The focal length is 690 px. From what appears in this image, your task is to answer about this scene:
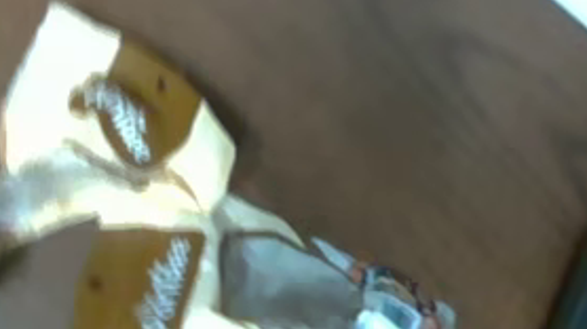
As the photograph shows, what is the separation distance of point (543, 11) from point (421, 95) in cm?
14.0

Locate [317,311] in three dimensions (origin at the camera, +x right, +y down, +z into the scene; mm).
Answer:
(14, 83, 397)

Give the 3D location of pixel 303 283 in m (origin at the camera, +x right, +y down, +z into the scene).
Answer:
(0.005, 0.070, 0.411)

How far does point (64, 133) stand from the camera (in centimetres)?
36.2

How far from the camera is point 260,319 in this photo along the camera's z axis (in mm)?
373

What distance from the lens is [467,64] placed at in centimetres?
50.1

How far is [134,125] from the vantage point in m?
0.378

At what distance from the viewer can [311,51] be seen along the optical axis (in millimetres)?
467

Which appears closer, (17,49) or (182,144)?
(182,144)

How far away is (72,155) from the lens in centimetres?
35.1

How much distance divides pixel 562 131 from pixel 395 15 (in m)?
0.151

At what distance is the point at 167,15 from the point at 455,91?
208mm

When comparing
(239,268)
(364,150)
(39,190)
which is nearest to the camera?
(39,190)

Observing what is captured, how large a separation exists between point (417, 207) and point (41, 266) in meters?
0.235

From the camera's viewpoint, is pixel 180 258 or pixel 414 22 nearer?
pixel 180 258

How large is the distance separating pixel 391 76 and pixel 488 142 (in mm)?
83

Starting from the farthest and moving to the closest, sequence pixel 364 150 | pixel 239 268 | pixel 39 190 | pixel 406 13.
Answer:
pixel 406 13
pixel 364 150
pixel 239 268
pixel 39 190

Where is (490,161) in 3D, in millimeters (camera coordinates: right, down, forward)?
(138, -3, 483)

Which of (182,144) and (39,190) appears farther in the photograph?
(182,144)

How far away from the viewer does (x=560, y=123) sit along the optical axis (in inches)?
20.06

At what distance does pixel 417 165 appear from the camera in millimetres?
465

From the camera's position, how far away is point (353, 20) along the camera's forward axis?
1.588 feet

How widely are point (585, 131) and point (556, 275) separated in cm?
11.5
